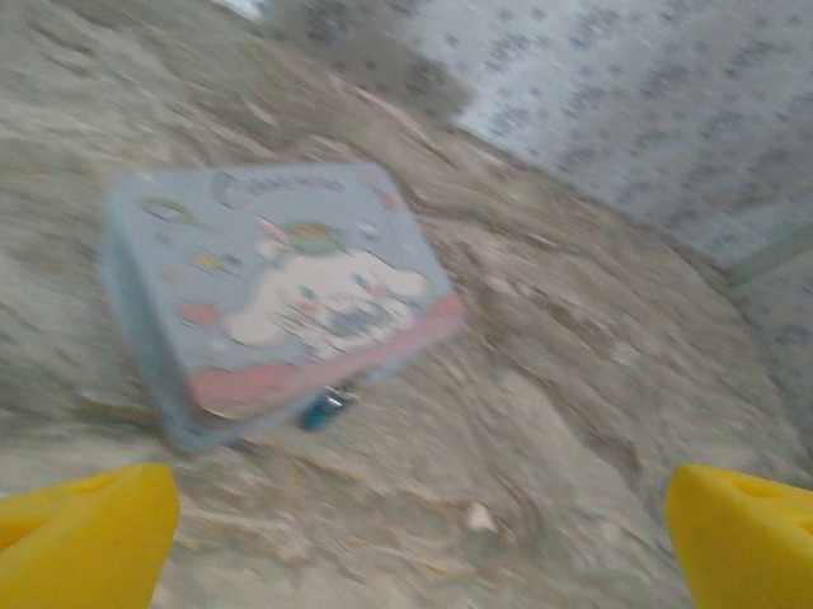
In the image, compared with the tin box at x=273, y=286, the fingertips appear lower.
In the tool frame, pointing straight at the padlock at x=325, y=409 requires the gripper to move down.
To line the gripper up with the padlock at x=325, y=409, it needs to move 5 centimetres left.
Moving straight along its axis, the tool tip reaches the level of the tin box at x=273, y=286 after 16 centimetres.
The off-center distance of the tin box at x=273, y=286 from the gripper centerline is 7 centimetres left.
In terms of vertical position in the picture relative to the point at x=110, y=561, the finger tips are further up.
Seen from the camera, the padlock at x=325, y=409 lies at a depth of 28 centimetres.
